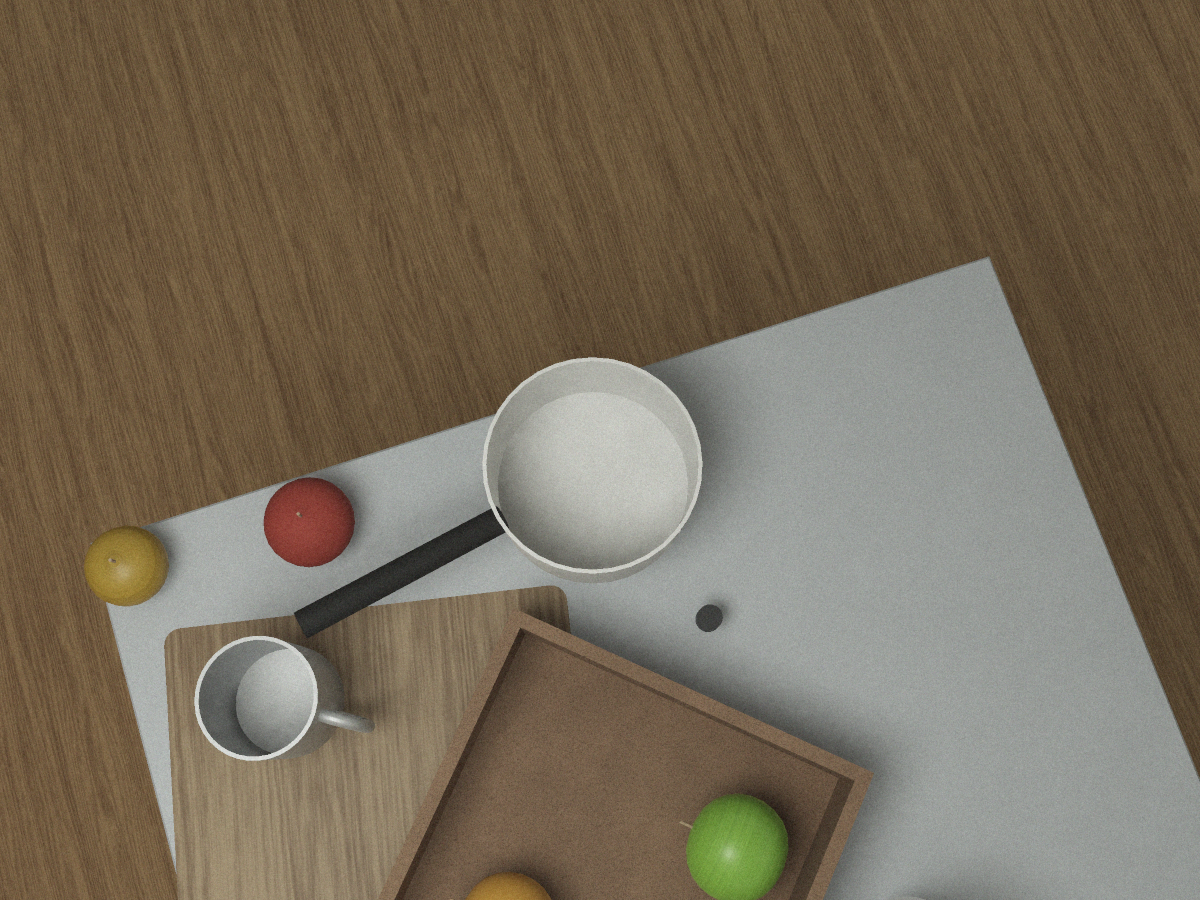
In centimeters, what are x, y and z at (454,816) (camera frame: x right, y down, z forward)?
(-11.6, 29.2, 112.9)

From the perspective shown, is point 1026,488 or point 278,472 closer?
point 1026,488

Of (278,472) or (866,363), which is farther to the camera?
(278,472)

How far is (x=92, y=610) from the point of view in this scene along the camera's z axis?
6.328 feet

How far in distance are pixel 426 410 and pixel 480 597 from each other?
850mm

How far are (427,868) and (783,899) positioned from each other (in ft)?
0.926

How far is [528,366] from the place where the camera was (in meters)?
1.998

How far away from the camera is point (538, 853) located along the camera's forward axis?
112.3 centimetres

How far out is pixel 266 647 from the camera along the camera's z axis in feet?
3.660

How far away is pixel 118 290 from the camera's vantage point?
2.020m

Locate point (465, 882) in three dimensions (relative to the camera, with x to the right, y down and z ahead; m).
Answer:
(-0.106, 0.342, 1.119)

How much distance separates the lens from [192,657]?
1157 mm

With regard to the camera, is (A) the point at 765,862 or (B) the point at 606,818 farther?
(B) the point at 606,818

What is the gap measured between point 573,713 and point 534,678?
0.042 meters

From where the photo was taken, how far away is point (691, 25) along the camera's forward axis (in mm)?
2102

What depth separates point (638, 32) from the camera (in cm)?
210.0

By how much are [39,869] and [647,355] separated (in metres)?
1.066
